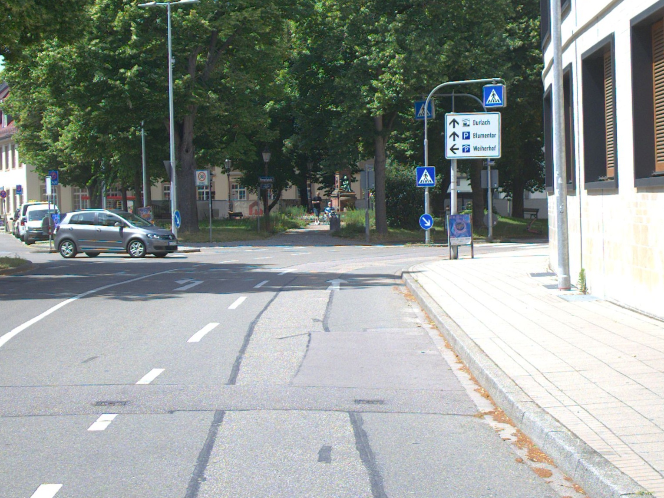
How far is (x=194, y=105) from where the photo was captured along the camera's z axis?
61.1 m

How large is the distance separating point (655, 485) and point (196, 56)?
177 ft

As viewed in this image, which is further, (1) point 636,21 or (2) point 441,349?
(1) point 636,21

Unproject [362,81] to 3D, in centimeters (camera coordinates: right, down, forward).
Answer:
(129, -699, 6268)

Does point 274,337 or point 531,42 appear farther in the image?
point 531,42

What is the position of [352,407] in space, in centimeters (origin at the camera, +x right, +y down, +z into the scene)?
(16, 122, 1149)

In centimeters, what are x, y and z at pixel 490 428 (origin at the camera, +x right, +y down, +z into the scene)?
(112, 126, 1055)

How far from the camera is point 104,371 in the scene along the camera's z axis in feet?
46.3

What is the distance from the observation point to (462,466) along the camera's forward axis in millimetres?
8909

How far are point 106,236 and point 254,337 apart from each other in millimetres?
31107

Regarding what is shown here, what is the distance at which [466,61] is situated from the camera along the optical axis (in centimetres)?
6385

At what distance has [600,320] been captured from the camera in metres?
17.5

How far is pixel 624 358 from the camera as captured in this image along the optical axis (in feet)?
43.3

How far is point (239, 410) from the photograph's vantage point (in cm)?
1131

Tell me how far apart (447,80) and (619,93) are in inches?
1575

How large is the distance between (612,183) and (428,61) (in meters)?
40.4

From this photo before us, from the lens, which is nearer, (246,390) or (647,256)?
(246,390)

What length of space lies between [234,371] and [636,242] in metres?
7.40

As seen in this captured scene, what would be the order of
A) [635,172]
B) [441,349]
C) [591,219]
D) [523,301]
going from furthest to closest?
1. [591,219]
2. [523,301]
3. [635,172]
4. [441,349]

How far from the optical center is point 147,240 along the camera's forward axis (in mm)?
47739

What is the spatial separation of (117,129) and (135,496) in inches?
2635

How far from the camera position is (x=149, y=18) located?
61267mm

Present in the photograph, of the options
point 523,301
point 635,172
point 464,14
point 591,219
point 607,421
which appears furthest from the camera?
point 464,14
